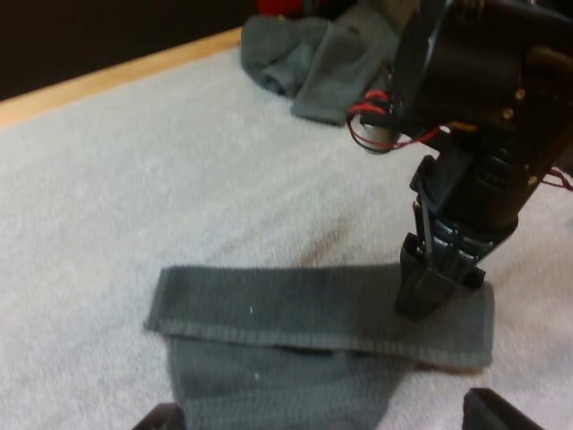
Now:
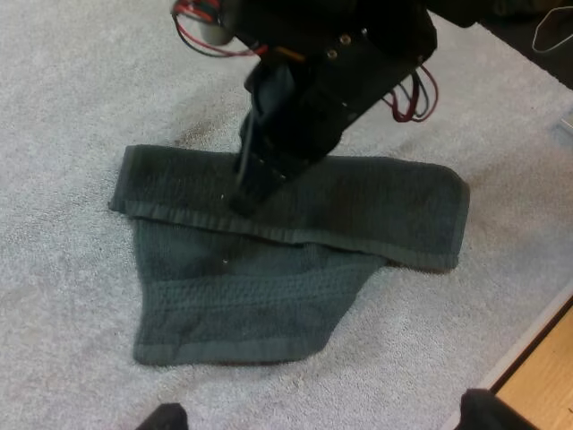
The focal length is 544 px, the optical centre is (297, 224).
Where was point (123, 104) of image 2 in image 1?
[157, 228]
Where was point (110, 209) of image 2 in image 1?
[146, 329]
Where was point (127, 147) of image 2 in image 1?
[162, 268]
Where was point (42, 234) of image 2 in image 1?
[82, 358]
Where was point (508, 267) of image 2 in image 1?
[540, 366]
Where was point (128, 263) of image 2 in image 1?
[163, 383]
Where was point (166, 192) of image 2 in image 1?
[198, 309]
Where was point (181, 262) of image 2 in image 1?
[214, 379]
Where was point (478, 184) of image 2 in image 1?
[501, 284]
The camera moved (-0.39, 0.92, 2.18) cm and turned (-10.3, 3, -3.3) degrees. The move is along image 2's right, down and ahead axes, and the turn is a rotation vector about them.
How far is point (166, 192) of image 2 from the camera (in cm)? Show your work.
Match in image 1: (198, 309)
Lens distortion: small
Corrected for the turn = (198, 309) rotated by (10.3, -3, 3.3) degrees = (168, 204)
Shift in y = 204 - 192 = 12 px
Pixels from centre = 204 - 224 = -20 px
Depth = (focal length * move down - pixels from centre * move ahead) / shift = (544 * 0.92 - (-20) * 2.18) / 12 = (500.48 - (-43.6)) / 12 = 544.08 / 12 = 45.3 cm
